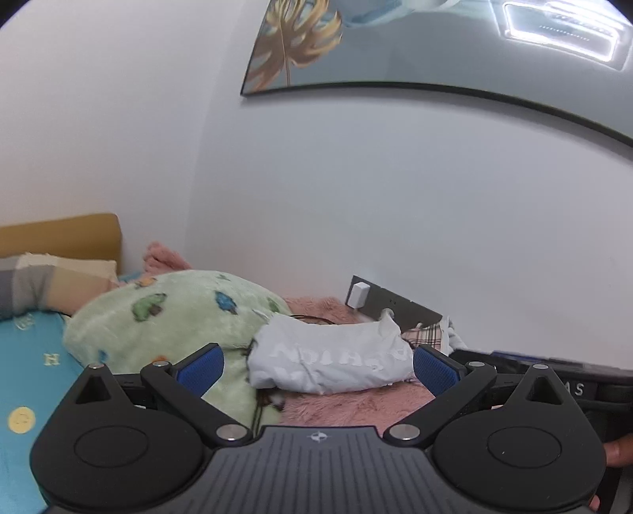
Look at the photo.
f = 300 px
Point (x=226, y=223) and point (x=532, y=289): which one is nearer to the camera?
Answer:
point (x=532, y=289)
What depth would a depth sensor at the camera report for point (x=156, y=349), in centimetres? Roughly is fine. Leave out the unit.
Answer:
47
Please give distance of point (x=156, y=349) from point (x=374, y=206). Report lengths in centimetres. Roughly is fine. Leave out the unit.
Answer:
60
Looking at this photo, what's the depth of point (x=177, y=102), in centimetres? Roughly is fine. Leave out the unit.
Answer:
106
how far apart point (x=226, y=223) and point (x=532, y=289)
Report lengths in centimetres. Roughly is fine. Leave out the unit.
Answer:
106
From point (x=353, y=73), how far is point (x=224, y=219), in centimetres? Roughly is fine. Leave out the unit.
Answer:
75
Find the difference in distance from the camera, point (x=224, y=219) versus point (x=374, y=206). Report lengths in centimetres. Roughly is fine. Leave out the unit.
Answer:
41
